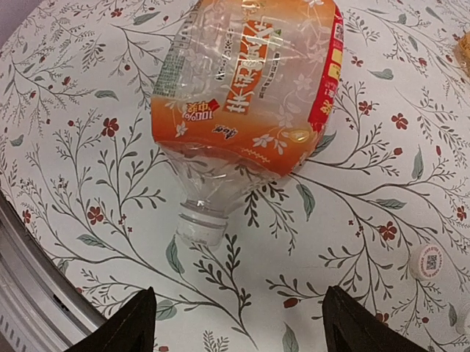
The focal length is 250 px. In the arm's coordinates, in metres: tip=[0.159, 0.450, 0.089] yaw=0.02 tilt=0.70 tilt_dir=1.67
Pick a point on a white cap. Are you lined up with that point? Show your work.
White cap: pixel (427, 260)
Where the gripper would land if lowered vertically: (246, 275)
Offset right in the picture: about 0.141 m
Offset up in the picture: about -0.004 m
Picture right, in the arm's axes = (cos(yaw), sin(yaw)) = (cos(0.02), sin(0.02)) = (1.000, 0.020)
Picture up, in the arm's axes = (-sin(yaw), cos(yaw)) = (-0.020, 1.000)
Move = offset right * picture right + offset up * picture up = 0.141 * (1.000, 0.020) + (-0.004) * (-0.020, 1.000) = (0.141, -0.001) m
Target = tip + move = (0.159, 0.450) + (0.141, -0.001) = (0.300, 0.449) m
Distance to move = sqrt(0.141^2 + (-0.001)^2) = 0.141 m
Lined up (within 0.02 m)? 0.141 >= 0.02, so no
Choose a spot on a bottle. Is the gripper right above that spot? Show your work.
Bottle: pixel (239, 117)
Where the gripper would land if lowered vertically: (246, 275)
Offset right in the picture: about 0.000 m
Offset up in the picture: about 0.101 m
Picture right, in the arm's axes = (cos(yaw), sin(yaw)) = (cos(0.02), sin(0.02)) = (1.000, 0.020)
Picture up, in the arm's axes = (-sin(yaw), cos(yaw)) = (-0.020, 1.000)
Move = offset right * picture right + offset up * picture up = 0.000 * (1.000, 0.020) + 0.101 * (-0.020, 1.000) = (-0.002, 0.101) m
Target = tip + move = (0.159, 0.450) + (-0.002, 0.101) = (0.157, 0.551) m
Distance to move = sqrt((-0.002)^2 + 0.101^2) = 0.101 m
Lined up (within 0.02 m)? 0.101 >= 0.02, so no
